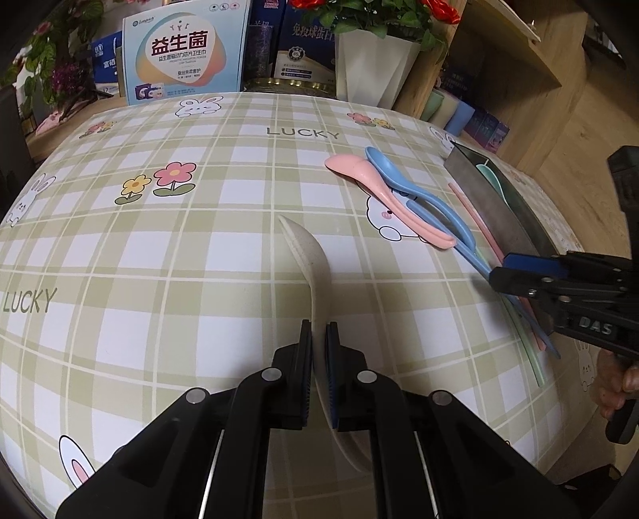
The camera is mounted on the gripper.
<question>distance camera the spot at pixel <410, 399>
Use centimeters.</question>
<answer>Close to 7.0 cm.</answer>
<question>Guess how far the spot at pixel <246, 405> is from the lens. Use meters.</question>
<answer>It's about 0.063 m away.</answer>
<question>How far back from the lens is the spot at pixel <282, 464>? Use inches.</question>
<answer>About 3.4 in.</answer>
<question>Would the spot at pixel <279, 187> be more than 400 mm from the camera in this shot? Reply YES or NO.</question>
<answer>NO</answer>
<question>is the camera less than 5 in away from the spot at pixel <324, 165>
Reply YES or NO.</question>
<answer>NO</answer>
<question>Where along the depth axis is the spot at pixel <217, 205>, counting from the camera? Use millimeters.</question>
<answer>Close to 172 mm.</answer>
